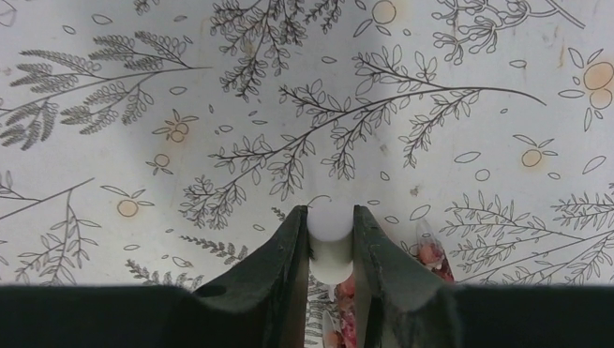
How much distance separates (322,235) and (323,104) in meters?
0.061

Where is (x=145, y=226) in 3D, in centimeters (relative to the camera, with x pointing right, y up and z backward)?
(-7.0, -2.3, -18.3)

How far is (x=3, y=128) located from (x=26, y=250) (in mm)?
56

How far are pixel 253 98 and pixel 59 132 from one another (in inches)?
3.16

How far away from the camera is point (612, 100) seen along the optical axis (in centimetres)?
16.1

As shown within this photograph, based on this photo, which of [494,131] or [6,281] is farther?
[6,281]

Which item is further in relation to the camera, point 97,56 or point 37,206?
point 37,206

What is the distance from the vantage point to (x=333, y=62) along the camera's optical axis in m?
0.159

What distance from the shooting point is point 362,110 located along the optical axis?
165 mm

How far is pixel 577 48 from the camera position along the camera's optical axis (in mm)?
155

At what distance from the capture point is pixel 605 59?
0.512 feet

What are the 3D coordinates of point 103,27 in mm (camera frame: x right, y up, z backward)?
(-77, 55, -156)

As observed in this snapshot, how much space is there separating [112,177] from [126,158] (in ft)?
0.036

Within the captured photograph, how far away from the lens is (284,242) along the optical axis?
10.5 cm

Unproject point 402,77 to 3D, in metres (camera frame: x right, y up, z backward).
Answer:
(0.039, 0.039, -0.160)

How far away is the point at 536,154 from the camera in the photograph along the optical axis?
16.9cm

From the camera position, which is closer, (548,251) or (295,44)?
(295,44)

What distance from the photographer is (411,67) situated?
6.25 inches

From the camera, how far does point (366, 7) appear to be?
15.2 centimetres

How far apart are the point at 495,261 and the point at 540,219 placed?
2.8 centimetres
